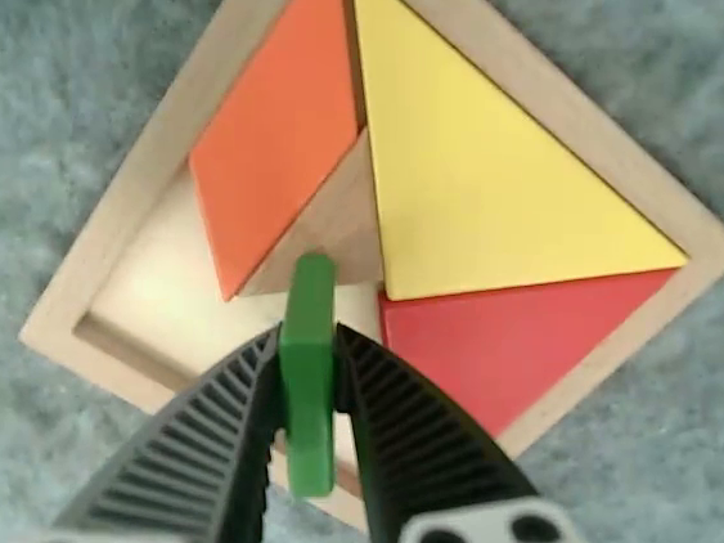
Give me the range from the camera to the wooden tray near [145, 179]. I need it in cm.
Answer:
12 centimeters
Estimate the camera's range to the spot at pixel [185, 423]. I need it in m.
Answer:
0.09 meters
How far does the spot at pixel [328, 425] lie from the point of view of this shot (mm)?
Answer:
111 millimeters
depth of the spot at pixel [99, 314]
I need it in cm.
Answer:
14 centimeters
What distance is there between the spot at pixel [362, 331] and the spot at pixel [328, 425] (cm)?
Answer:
3 centimeters
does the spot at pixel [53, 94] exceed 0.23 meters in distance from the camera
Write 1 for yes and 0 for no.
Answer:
0
